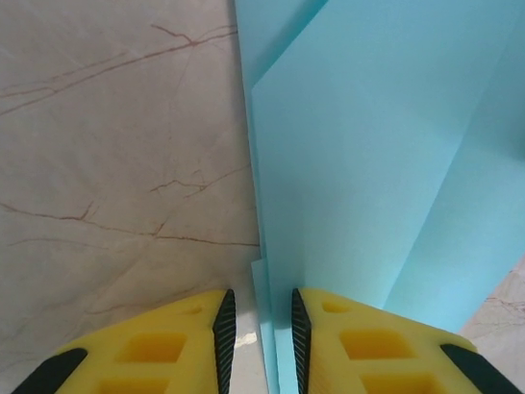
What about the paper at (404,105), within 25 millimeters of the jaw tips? no
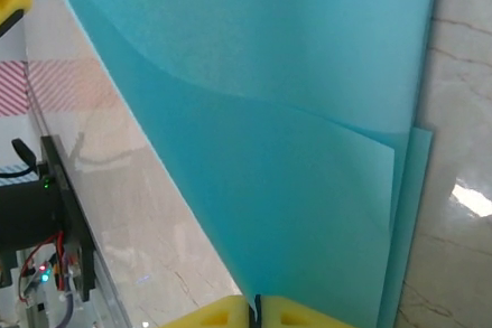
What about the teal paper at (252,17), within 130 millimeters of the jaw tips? yes
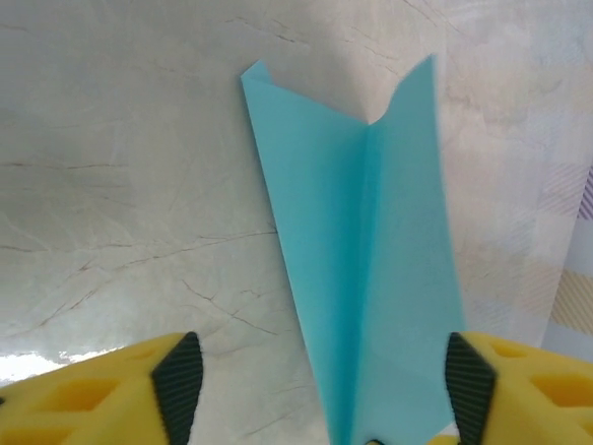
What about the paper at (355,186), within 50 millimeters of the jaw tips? no
